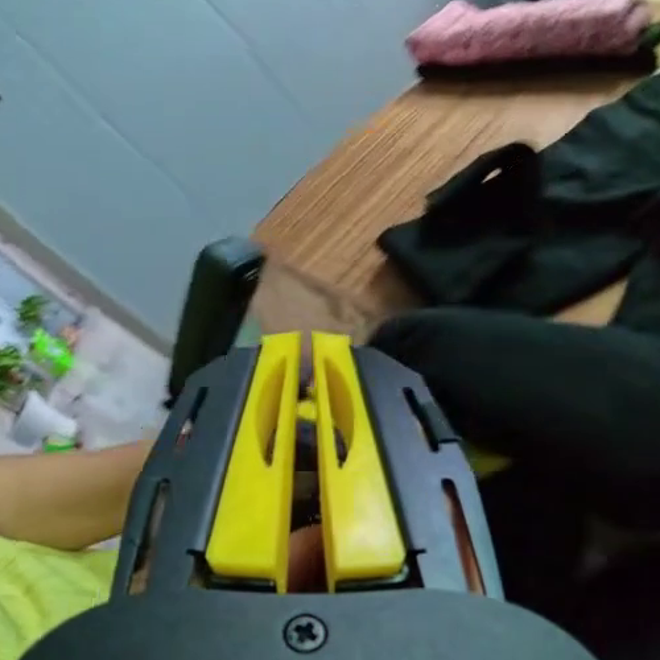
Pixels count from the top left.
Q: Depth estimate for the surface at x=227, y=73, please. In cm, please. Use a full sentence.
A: The depth of the surface at x=227, y=73 is 107.8 cm.
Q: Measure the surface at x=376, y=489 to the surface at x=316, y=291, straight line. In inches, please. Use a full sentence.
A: As the crow flies, the surface at x=376, y=489 to the surface at x=316, y=291 is 20.5 in.
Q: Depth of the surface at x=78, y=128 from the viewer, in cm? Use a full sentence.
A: From the lens, the surface at x=78, y=128 is about 90.2 cm away.
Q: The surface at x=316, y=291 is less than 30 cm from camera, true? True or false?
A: False
